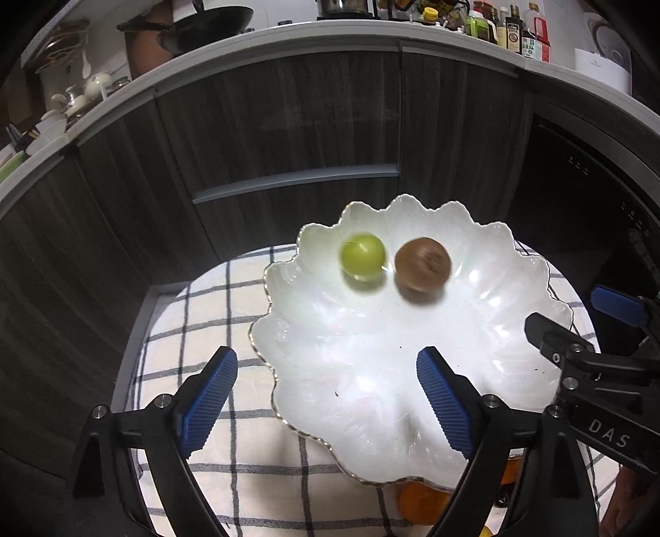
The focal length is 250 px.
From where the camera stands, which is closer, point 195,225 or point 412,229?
point 412,229

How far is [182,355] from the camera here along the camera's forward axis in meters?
0.244

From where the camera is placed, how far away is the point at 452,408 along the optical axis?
7.4cm

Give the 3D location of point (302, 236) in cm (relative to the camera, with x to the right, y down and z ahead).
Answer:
(-2.4, -4.3, 24.8)

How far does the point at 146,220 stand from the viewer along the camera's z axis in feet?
2.178

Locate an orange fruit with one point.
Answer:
[420, 502]

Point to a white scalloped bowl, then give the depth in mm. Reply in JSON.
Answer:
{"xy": [314, 384], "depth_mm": 196}

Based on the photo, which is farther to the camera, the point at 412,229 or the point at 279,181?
the point at 279,181

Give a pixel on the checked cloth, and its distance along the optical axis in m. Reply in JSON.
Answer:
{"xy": [186, 331], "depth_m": 0.266}

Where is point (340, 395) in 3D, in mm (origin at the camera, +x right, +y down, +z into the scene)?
(11, 97, 199)

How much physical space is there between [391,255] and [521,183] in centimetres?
65.3

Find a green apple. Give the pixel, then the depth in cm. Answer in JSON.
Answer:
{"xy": [362, 256], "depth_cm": 23.8}

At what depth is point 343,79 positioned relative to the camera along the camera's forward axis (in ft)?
1.442

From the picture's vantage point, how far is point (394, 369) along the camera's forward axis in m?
0.213

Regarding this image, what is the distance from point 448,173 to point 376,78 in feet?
1.109

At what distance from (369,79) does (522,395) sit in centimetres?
63.1

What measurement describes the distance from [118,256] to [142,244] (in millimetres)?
117

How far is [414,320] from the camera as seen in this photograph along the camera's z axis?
0.802 feet

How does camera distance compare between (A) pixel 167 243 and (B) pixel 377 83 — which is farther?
(A) pixel 167 243

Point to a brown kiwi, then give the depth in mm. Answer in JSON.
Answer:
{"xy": [421, 264], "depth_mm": 226}

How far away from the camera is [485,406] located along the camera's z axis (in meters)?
0.065

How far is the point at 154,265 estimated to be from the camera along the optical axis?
81.4 cm
